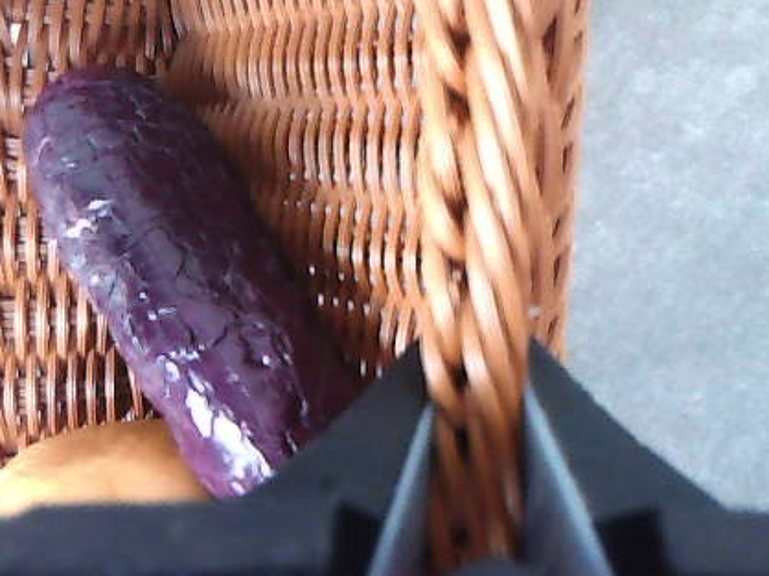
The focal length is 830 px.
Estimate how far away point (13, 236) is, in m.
0.22
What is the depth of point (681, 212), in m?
0.30
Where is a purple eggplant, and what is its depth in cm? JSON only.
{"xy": [149, 216], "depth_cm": 18.4}
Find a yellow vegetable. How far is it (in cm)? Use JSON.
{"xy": [116, 460], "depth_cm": 19.2}
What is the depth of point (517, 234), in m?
0.10
